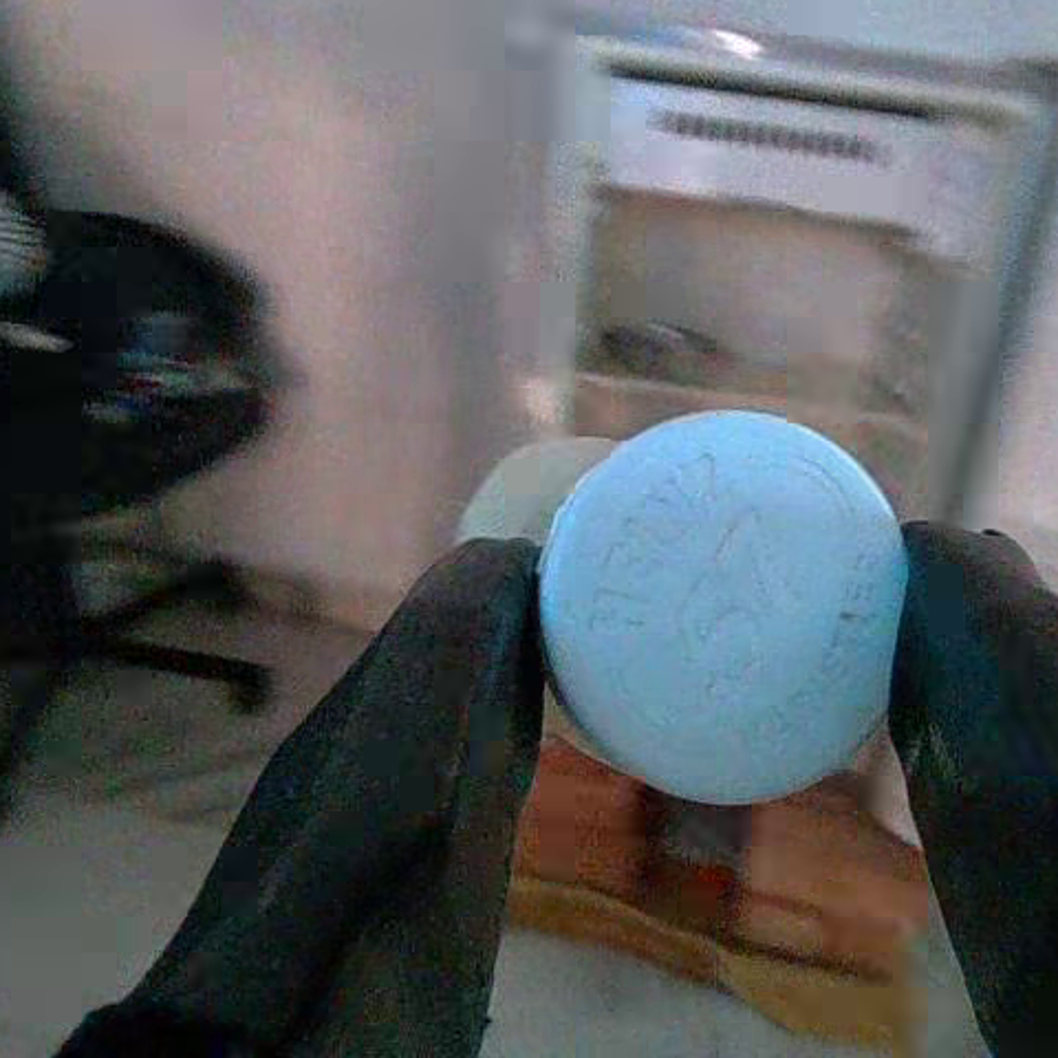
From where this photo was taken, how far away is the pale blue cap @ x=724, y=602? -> Its depth is about 0.089m.
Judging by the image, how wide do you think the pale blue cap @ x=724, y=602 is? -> It's about 0.037m across.
